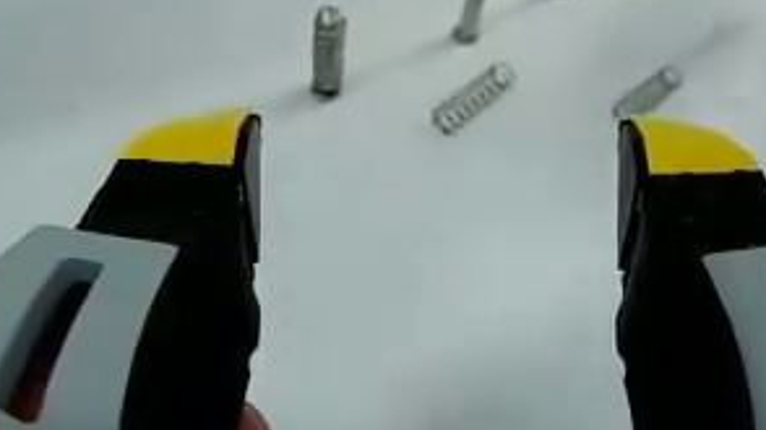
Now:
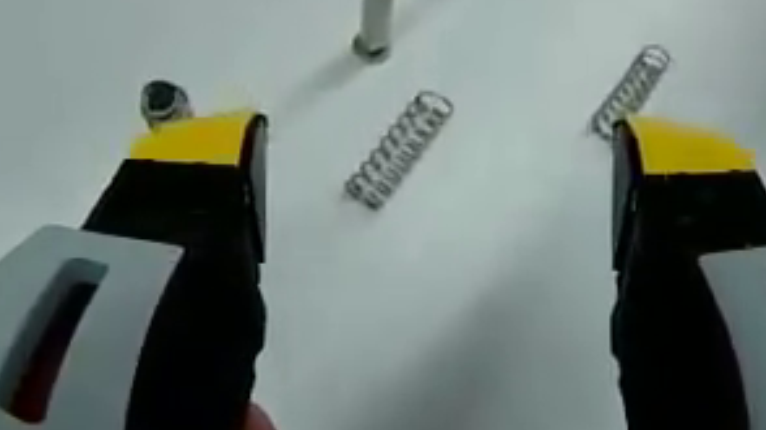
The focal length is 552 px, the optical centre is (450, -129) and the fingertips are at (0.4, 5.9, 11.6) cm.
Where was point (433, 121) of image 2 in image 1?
[500, 84]
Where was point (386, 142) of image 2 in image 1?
[466, 91]
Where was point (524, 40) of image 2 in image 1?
[575, 48]
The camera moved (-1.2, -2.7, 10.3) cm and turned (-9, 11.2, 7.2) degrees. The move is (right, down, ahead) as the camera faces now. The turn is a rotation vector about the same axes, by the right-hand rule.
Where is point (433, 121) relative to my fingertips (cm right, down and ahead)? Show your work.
Match in image 1: (500, 84)
Lens distortion: large, but it mostly cancels out here
Without the rotation = (500, 84) rotated by (9, -11.2, -7.2) degrees = (412, -12)
Shift in y = -12 - 121 = -133 px
Pixels from centre = -12 - (-129) = 117 px
Depth = (focal length * move down - pixels from centre * move ahead) / shift = (552 * (-2.7) - 117 * 10.3) / (-133) = (-1490.4 - 1205.1) / (-133) = -2695.5 / (-133) = 20.3 cm
Right of the camera: about -0.6 cm
Down from the camera: about 9.9 cm
From the fingertips = (right, down, depth) - fingertips = (-0.6, 9.9, 20.3) - (0.4, 5.9, 11.6) = (-1.0, 4.0, 8.7) cm
Between the fingers? no
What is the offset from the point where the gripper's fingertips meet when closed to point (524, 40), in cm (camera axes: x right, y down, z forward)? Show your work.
Match in image 1: (575, 48)
Lens distortion: small
Without the rotation = (575, 48) rotated by (9, -11.2, -7.2) degrees = (477, -56)
Shift in y = -56 - 40 = -96 px
Pixels from centre = -56 - (-129) = 73 px
Depth = (focal length * move down - pixels from centre * move ahead) / shift = (552 * (-2.7) - 73 * 10.3) / (-96) = (-1490.4 - 751.9) / (-96) = -2242.3 / (-96) = 23.4 cm
Right of the camera: about 3.3 cm
Down from the camera: about 7.4 cm
From the fingertips = (right, down, depth) - fingertips = (3.3, 7.4, 23.4) - (0.4, 5.9, 11.6) = (2.9, 1.5, 11.8) cm
Between the fingers? no
